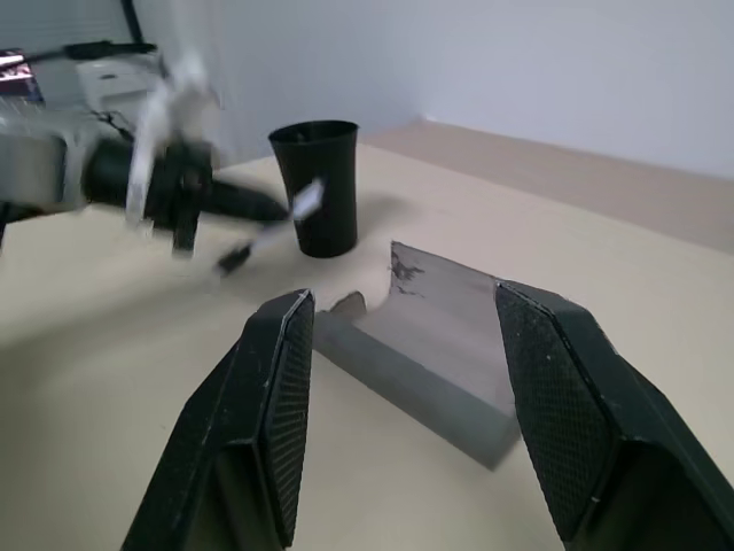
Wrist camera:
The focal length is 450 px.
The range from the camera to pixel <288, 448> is 0.069 m.
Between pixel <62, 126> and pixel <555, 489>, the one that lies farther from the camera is pixel <62, 126>.
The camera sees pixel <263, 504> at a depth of 0.064 m.
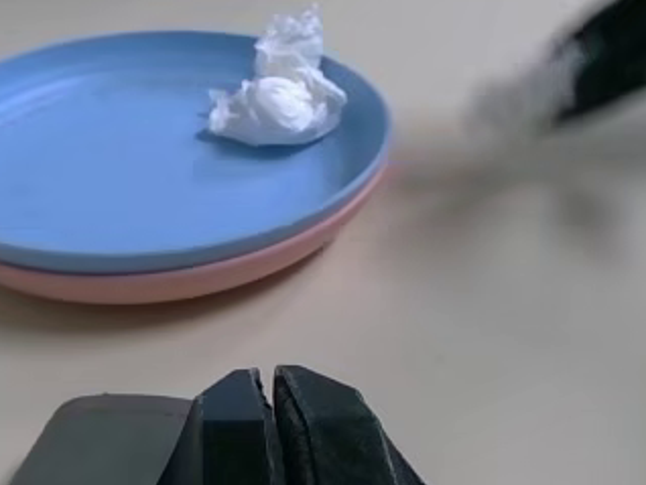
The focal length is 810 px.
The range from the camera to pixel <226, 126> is 0.348 m.
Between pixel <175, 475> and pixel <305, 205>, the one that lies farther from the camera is pixel <305, 205>.
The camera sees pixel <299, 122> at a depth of 0.334 m.
